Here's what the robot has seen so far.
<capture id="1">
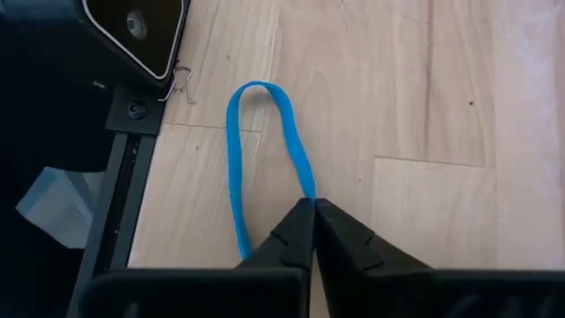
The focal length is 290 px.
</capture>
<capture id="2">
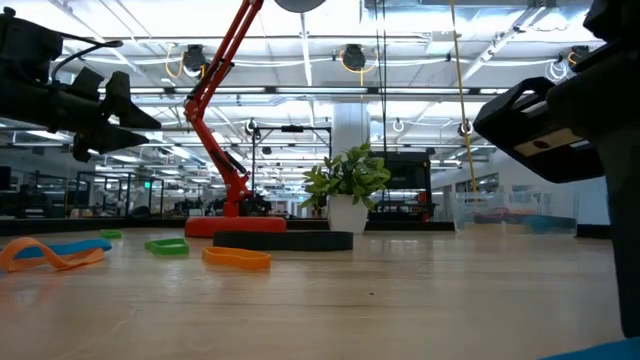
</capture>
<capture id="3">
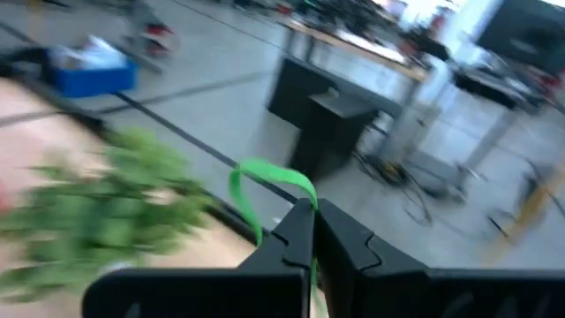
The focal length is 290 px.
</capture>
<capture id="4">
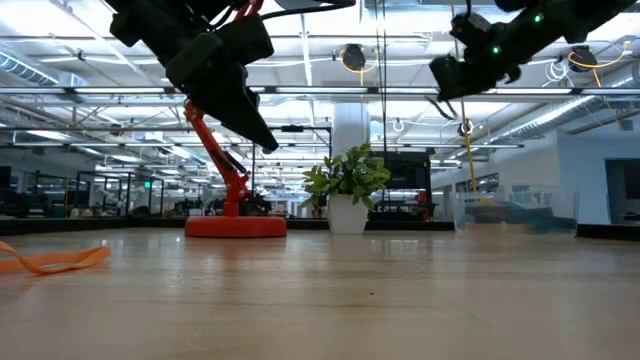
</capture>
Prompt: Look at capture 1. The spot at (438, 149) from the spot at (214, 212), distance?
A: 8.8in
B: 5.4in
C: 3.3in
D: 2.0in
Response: C

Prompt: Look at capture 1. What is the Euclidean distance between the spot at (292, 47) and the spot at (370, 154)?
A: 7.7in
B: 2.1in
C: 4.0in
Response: B

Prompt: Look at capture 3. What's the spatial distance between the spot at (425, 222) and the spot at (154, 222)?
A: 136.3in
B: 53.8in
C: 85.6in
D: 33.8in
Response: C

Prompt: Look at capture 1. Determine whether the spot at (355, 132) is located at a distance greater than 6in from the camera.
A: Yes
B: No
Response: B

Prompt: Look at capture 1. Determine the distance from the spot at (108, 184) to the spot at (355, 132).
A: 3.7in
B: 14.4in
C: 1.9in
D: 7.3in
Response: A

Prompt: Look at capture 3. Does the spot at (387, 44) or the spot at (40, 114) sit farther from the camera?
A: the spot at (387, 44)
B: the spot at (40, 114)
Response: A

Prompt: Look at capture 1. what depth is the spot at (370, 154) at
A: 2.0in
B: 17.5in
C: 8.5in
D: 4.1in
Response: D

